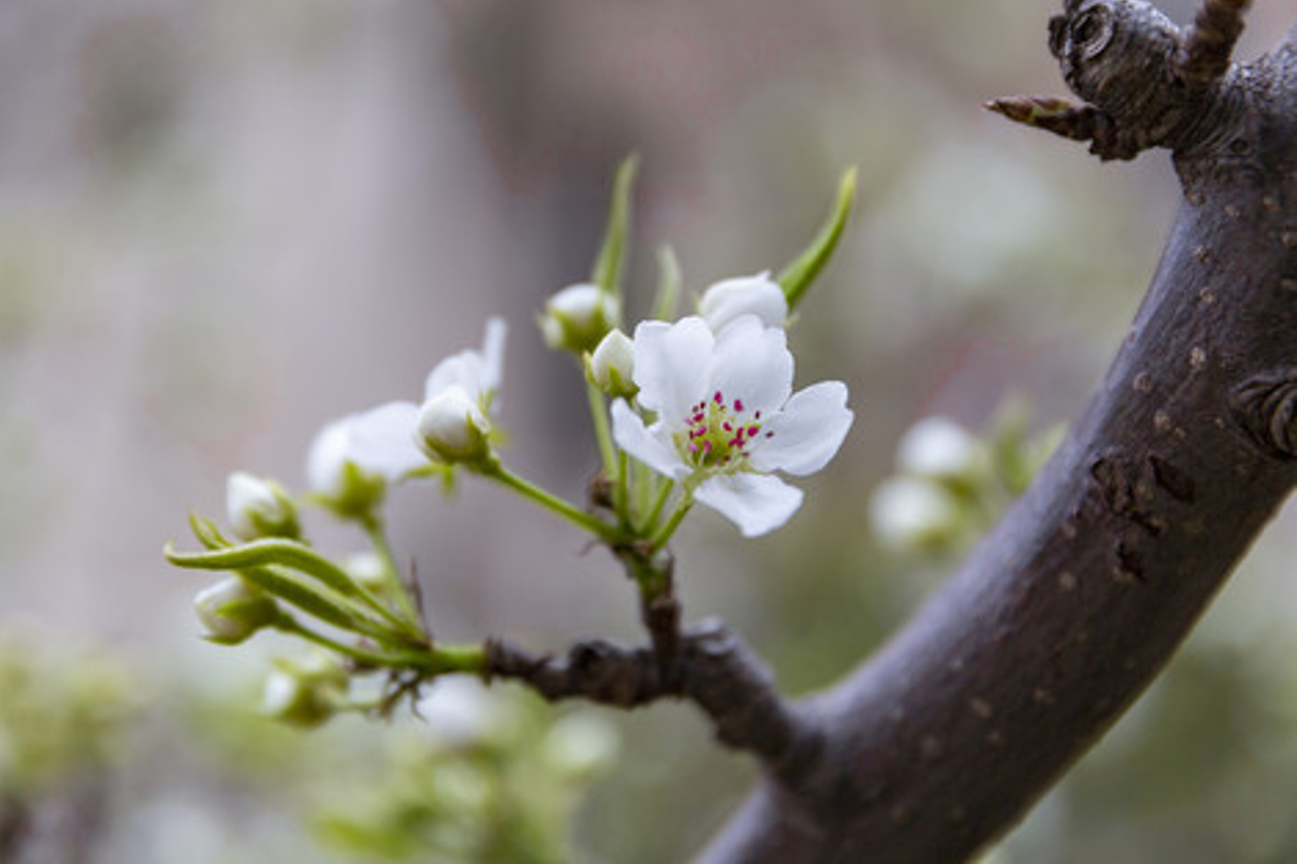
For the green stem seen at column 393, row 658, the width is 0.2 centimetres.
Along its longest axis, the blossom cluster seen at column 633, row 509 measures 9.4 centimetres.
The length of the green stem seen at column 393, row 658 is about 2.8 centimetres.
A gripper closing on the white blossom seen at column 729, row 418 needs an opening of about 2.6 centimetres.
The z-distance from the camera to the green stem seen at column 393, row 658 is 27.0 centimetres.
